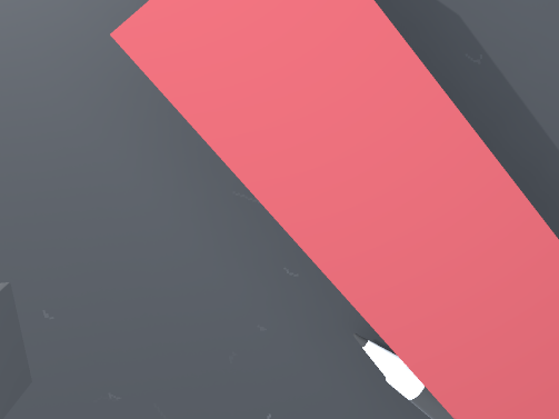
For alignment with point (256, 341), what lateral step should the arm take? I need it in centimeters. A rough figure will do. -> left by 3 centimeters
Right or left: which way to slide the gripper toward the block at pixel (377, 175)? -> right
In the wrist cam view, is point (256, 341) up or down from where the gripper points, and by how much? I need it in centimeters. A rough figure will do. -> down by 6 centimeters
How much further along its pointing direction must the tool tip go to reach the level of the block at pixel (377, 175)? I need it in centimeters. A rough figure will do. -> roughly 5 centimeters
How far ahead along the tool axis is point (256, 341) from the TCP? I need it in centimeters. A rough figure will do. -> roughly 8 centimeters
